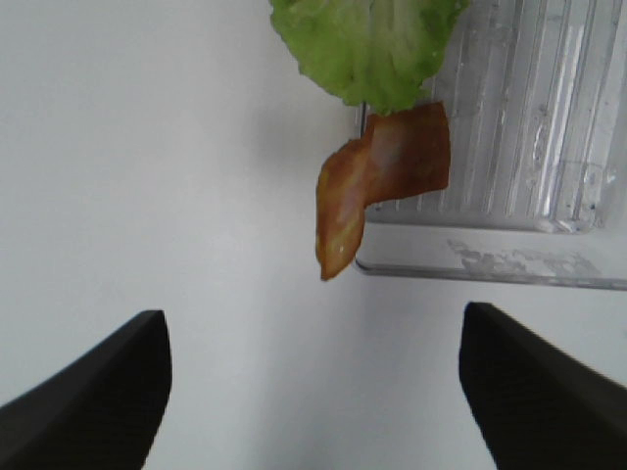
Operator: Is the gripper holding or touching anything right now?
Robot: No, nothing
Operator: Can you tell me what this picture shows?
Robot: A gripper's two dark fingers are open above a white surface, with a leafy green lettuce and a brownish-orange piece resting on a ridged metallic tray.
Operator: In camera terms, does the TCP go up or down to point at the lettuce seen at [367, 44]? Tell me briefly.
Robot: Should be up.
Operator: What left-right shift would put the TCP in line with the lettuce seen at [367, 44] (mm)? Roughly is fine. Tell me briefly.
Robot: Looks like 22 millimeters to the right.
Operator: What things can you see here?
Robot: Green lettuce, a brownish-orange curved item, a ridged metallic tray, a white surface and two dark gripper fingers
